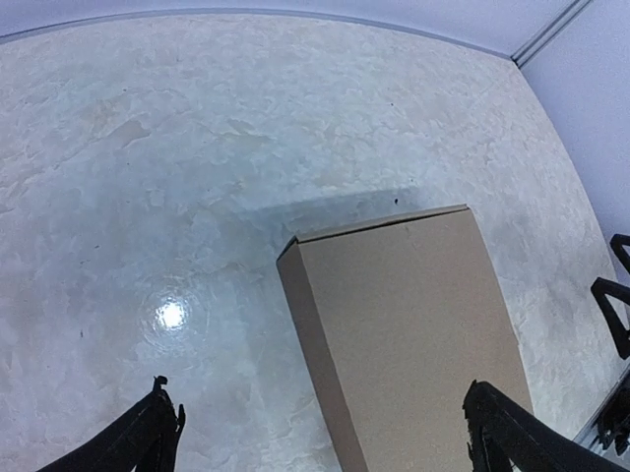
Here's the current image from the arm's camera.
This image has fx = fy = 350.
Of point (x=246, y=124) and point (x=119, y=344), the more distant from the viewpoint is point (x=246, y=124).
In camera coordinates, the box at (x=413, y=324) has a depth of 253 millimetres.
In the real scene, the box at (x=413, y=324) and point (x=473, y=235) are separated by 112 millimetres, point to point.
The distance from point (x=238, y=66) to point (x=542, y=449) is 417 millimetres.
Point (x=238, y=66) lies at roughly 363 millimetres from the camera.
